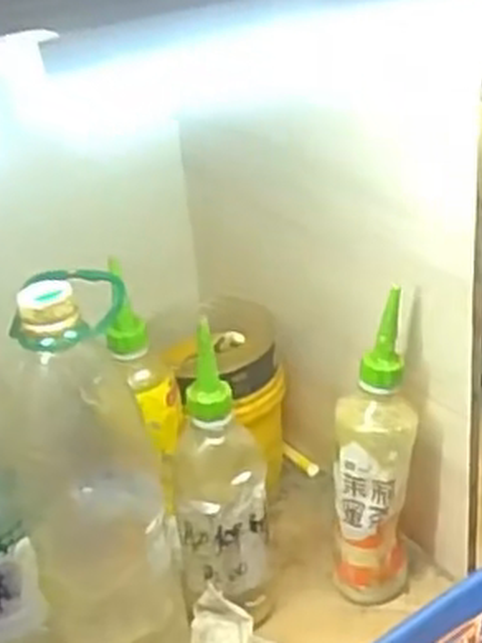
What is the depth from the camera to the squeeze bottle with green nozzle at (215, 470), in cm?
67.6
